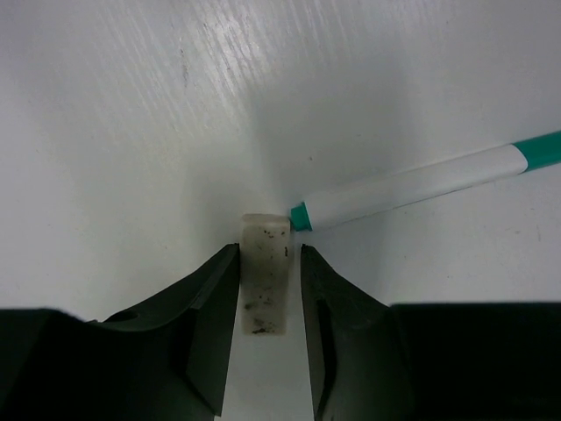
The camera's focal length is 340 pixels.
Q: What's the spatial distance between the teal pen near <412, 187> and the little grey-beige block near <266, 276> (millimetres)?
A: 71
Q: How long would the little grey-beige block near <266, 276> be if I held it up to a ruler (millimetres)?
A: 53
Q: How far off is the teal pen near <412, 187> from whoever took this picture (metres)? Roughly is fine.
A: 0.14
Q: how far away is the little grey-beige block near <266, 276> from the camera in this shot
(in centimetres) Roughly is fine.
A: 14
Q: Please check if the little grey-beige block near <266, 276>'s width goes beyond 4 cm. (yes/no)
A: no
